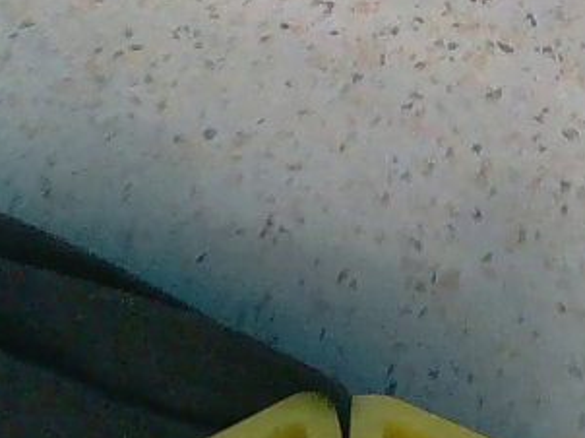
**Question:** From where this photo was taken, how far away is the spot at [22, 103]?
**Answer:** The depth is 8.3in.

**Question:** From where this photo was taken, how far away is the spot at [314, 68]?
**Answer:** The depth is 7.4in.

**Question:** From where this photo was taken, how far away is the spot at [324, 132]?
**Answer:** The depth is 7.3in.

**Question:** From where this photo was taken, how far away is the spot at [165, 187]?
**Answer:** The depth is 7.8in.

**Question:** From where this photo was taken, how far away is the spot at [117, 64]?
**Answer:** The depth is 8.0in.

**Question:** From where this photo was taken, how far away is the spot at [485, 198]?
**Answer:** The depth is 6.9in.

